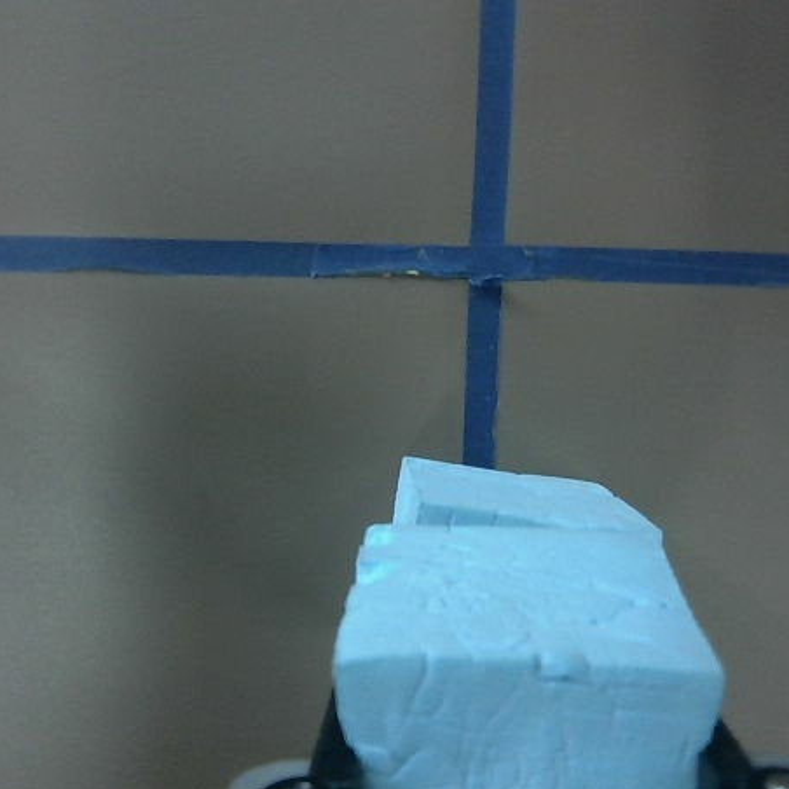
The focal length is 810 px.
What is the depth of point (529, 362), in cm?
23.9
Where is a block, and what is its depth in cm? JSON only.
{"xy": [531, 672], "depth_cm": 12.0}
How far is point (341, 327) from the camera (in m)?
0.234
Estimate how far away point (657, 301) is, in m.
0.240
